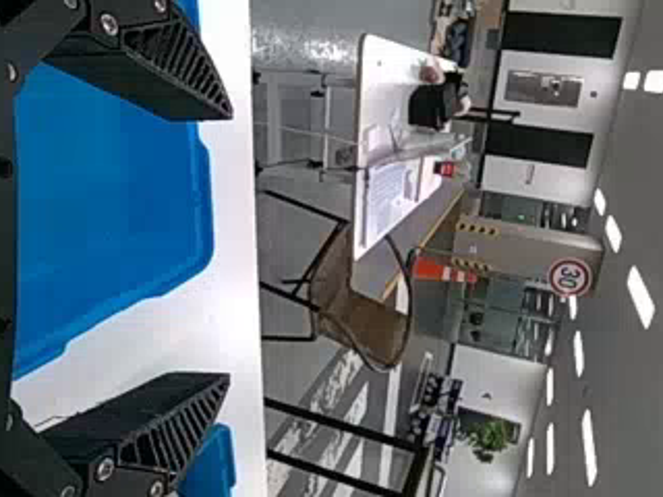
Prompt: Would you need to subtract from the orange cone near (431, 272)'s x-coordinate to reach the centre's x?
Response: Yes

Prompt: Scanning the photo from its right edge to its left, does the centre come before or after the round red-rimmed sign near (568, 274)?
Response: After

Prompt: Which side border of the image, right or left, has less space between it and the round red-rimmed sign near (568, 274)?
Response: Right

